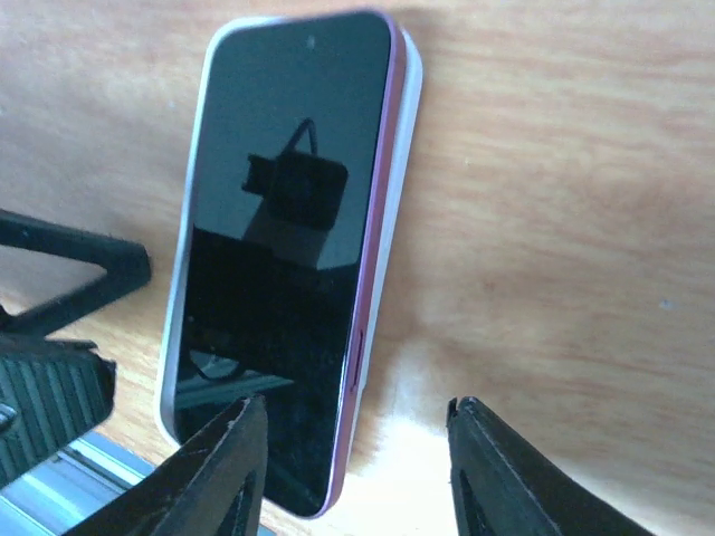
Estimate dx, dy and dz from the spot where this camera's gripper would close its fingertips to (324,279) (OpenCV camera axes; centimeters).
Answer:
(-0.9, -3.0, 3.2)

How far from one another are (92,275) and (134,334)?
0.034 meters

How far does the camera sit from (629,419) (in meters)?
0.116

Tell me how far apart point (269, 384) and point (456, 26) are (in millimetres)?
122

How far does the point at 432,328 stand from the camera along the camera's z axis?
0.440 ft

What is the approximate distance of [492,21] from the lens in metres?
0.126

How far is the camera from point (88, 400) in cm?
8.6

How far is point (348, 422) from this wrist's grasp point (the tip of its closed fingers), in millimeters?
34

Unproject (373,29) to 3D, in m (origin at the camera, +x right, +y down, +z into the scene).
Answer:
(0.005, -0.064, 0.119)

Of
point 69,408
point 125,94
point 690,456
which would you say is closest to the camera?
point 69,408

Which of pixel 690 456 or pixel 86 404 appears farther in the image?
pixel 690 456

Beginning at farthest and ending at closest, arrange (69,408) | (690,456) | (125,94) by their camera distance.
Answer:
(125,94) → (690,456) → (69,408)

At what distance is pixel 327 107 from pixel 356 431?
0.102m

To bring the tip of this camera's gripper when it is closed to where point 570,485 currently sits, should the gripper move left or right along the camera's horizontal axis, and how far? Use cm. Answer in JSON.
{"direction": "right", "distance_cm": 2.8}

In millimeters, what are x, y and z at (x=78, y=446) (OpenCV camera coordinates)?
(-123, 81, 194)

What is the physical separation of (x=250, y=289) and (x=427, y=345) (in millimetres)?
58

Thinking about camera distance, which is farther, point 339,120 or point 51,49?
point 51,49

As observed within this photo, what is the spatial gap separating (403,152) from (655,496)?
115 mm

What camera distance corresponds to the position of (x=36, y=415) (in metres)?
0.082

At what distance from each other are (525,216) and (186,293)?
0.114m

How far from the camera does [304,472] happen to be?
127mm

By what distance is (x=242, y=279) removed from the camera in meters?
0.142

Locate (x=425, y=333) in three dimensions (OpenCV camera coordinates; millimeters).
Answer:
(22, 21, 135)

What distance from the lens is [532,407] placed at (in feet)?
0.408

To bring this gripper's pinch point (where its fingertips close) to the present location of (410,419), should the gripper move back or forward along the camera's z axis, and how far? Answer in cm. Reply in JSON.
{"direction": "forward", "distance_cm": 4.2}

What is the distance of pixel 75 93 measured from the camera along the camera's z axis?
0.619ft

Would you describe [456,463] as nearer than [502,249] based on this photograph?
Yes
